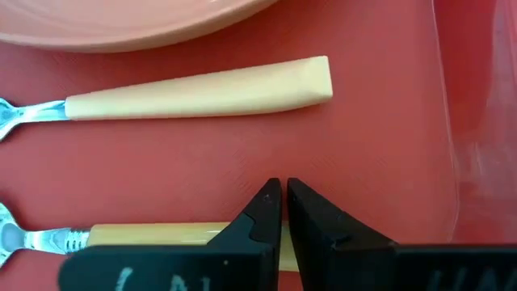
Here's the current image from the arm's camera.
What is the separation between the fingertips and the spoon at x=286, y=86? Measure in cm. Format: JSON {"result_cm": 4.4}
